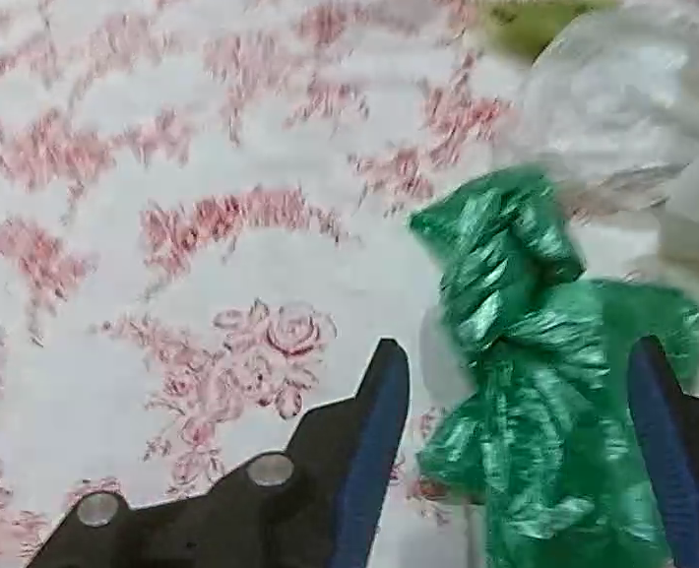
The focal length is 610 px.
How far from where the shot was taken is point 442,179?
20.8 cm

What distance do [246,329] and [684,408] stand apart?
12.7 cm

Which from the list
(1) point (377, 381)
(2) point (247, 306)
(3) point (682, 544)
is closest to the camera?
(3) point (682, 544)

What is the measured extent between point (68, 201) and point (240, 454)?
0.12m

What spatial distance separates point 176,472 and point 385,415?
0.08m

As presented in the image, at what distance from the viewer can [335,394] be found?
0.17 meters

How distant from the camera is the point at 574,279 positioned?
15.2 centimetres

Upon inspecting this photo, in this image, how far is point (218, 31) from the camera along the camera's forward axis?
275mm

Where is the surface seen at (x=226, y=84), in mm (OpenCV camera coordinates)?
(-56, -83, 249)

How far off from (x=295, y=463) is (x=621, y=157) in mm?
157

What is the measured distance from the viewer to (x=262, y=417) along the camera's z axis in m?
0.17

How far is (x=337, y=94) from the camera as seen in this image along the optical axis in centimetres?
23.9

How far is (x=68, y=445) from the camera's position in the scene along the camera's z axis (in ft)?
0.53

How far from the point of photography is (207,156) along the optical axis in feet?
0.73

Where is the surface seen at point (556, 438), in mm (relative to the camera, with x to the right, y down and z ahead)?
(46, 37, 132)

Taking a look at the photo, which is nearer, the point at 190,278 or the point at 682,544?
the point at 682,544

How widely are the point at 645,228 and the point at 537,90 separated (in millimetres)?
63

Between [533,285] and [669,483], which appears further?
[533,285]

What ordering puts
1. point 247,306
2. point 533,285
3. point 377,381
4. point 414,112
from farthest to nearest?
point 414,112
point 247,306
point 533,285
point 377,381

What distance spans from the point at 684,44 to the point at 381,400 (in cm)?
18.0

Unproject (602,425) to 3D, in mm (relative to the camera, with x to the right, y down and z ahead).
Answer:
(57, 35, 131)

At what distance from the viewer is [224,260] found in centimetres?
19.6

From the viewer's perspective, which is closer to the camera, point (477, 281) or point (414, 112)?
point (477, 281)
